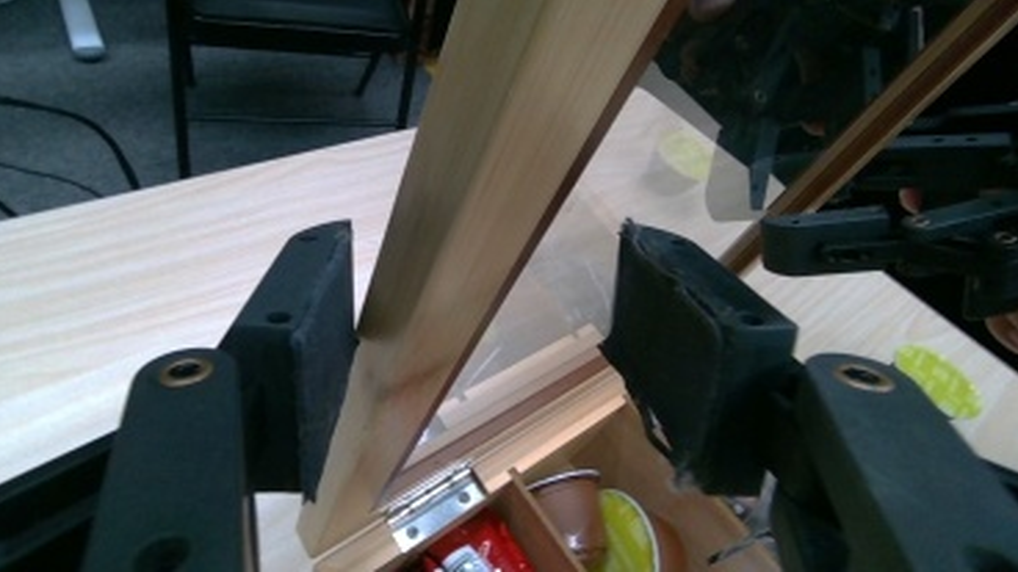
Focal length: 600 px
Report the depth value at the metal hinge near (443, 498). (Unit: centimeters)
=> Approx. 21.8 centimeters
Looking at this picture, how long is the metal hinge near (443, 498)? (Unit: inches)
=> Approx. 1.4 inches
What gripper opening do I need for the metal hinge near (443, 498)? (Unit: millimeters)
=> Approx. 16 millimeters
